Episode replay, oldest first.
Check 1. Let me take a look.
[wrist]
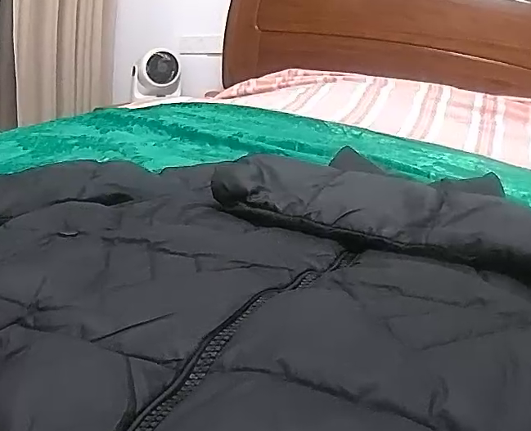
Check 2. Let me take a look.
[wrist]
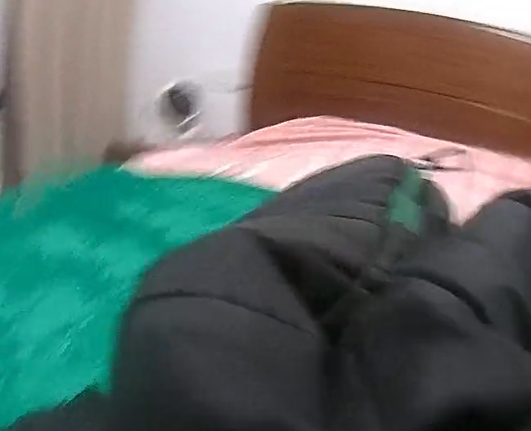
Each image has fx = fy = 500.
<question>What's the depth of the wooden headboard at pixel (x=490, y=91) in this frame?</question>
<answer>It's 162.0 centimetres away.</answer>
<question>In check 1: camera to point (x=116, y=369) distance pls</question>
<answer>18.4 centimetres, roughly.</answer>
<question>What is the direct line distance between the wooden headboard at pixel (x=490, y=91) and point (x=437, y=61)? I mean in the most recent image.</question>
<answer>roughly 21.5 centimetres</answer>
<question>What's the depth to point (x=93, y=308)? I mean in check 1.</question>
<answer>Point (x=93, y=308) sits about 23.0 centimetres away.</answer>
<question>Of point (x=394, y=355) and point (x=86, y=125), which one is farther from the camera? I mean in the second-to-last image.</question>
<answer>Point (x=86, y=125) is further away.</answer>
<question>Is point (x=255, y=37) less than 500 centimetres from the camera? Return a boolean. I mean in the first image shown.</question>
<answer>true</answer>
